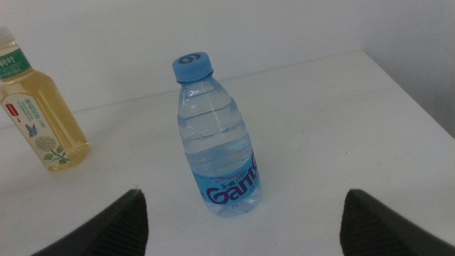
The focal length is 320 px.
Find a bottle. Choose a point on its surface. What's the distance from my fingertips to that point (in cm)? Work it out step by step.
Where the fingertips would meet: pixel (242, 216), depth ≈ 11.9 cm
Bottle: pixel (214, 134), depth ≈ 28.1 cm
Ahead = object depth − fingertip depth = 28.1 − 11.9 = 16.2 cm
Right of the fingertips ≈ -1.5 cm
Down from the fingertips ≈ -2.8 cm
Total distance = √(ahead² + right² + down²) = √(16.2² + (-1.5)² + (-2.8)²) = 16.5 cm
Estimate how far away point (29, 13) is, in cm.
56.9
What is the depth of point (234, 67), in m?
0.633
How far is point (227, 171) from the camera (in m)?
0.296
